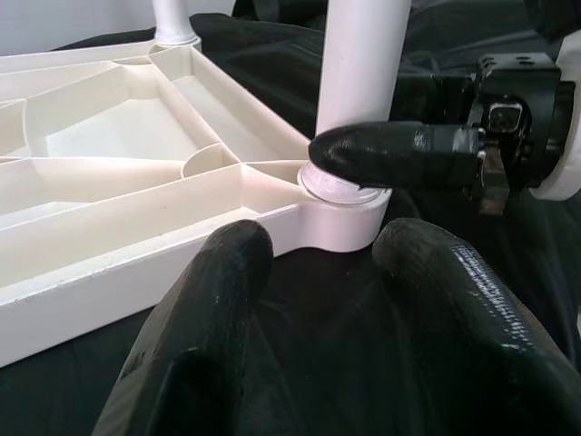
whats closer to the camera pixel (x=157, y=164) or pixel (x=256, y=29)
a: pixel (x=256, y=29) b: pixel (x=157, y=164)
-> b
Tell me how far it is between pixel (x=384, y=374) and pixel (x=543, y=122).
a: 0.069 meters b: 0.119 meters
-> b
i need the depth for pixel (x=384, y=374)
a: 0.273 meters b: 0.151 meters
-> b
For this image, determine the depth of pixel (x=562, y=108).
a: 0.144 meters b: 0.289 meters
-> a
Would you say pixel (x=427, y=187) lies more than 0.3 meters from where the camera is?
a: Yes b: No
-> b
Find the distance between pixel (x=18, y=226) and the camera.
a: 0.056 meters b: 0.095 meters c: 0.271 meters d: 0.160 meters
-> d
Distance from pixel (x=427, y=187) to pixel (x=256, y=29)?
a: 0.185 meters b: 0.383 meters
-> b
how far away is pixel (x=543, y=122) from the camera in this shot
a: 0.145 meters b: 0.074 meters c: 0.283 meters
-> a
